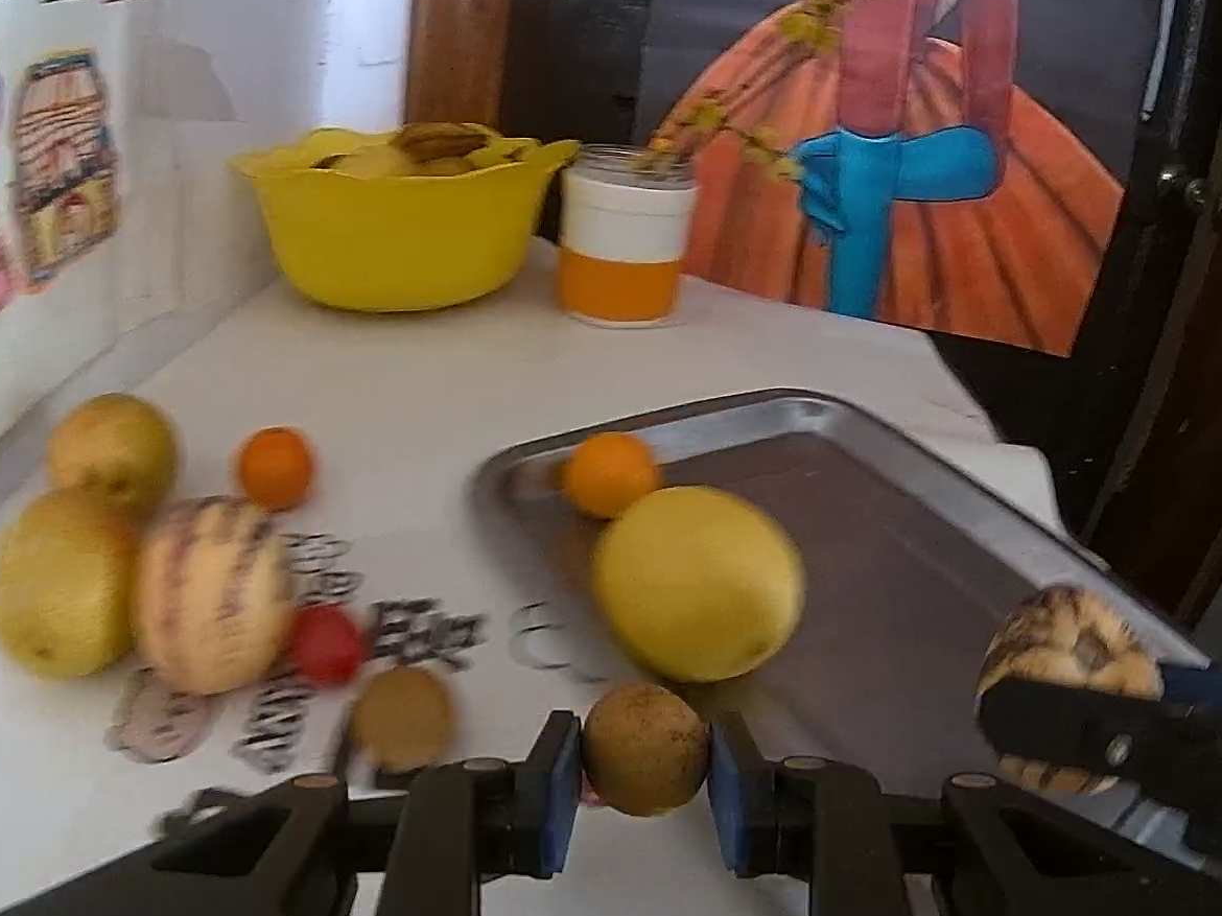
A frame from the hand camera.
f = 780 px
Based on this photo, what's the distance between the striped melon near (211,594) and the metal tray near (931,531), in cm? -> 27.1 centimeters.
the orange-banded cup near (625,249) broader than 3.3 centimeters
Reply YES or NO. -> YES.
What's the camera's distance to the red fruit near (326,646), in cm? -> 20.4 centimeters.
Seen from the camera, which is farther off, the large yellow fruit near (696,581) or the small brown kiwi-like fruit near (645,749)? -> The large yellow fruit.
